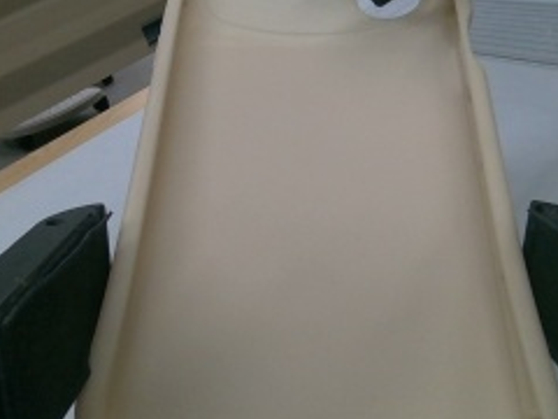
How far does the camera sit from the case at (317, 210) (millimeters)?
115
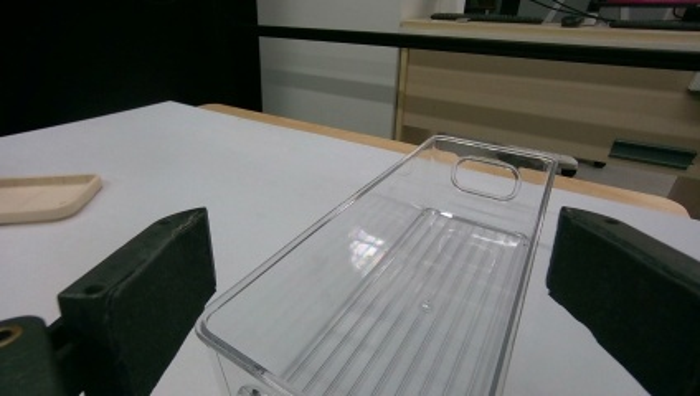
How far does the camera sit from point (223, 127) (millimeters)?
556
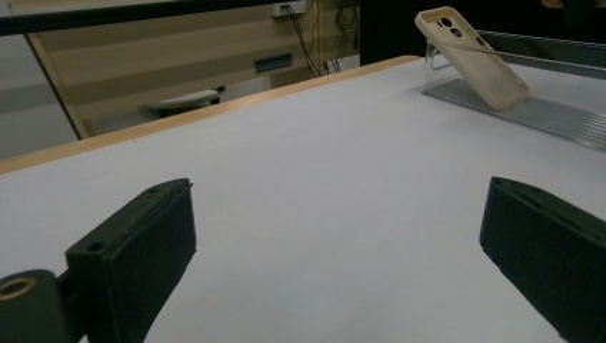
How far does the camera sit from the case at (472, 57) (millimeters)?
395
